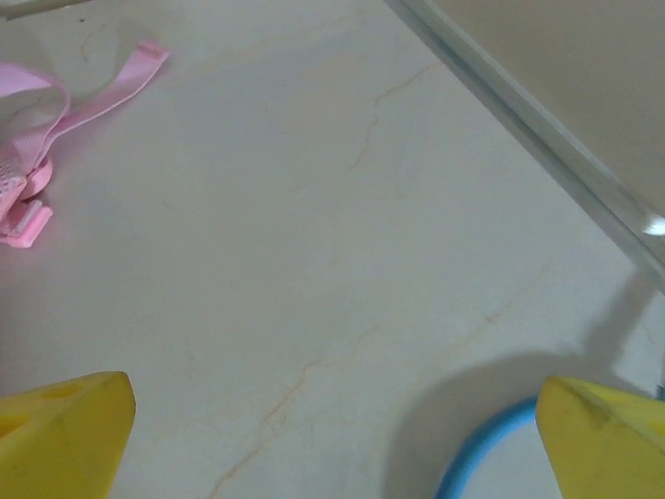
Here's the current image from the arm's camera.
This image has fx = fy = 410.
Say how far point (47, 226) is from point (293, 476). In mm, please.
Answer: About 190 millimeters apart.
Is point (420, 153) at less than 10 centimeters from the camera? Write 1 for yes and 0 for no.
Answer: 0
